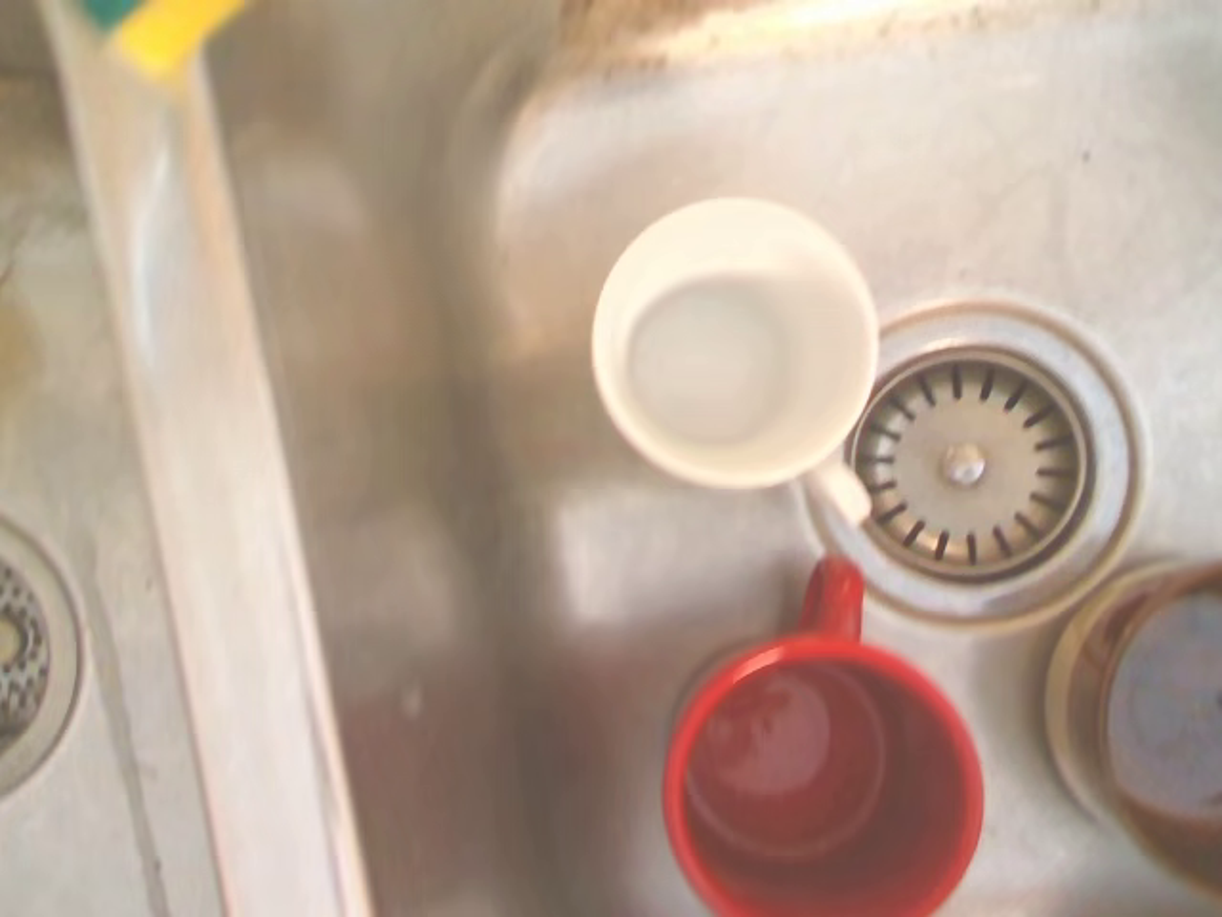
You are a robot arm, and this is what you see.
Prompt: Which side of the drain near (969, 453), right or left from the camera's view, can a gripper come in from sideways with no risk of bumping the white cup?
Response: Right

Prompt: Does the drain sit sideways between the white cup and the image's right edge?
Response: Yes

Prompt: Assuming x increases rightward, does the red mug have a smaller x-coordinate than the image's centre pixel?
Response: No

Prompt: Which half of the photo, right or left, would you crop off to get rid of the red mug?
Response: Right

